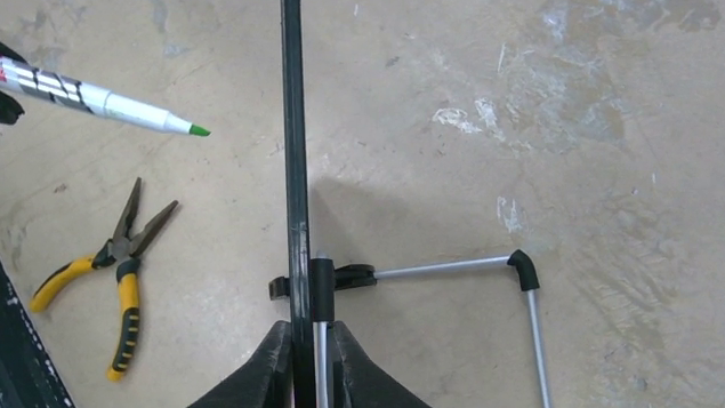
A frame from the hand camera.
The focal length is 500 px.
Query: If pixel size alone were used to judge real size, would that method overestimate or underestimate the marker at (11, 76) relative to the pliers at (122, 250)?
Result: overestimate
Query: To get farther from the pliers at (122, 250), which way should the gripper slide sideways in the camera's view, left or right?
Result: right
Query: If the camera's view of one object were obstructed by the other after lining them up, which would be doing the obstructing, the marker at (11, 76) or the pliers at (122, 250)?
Result: the marker
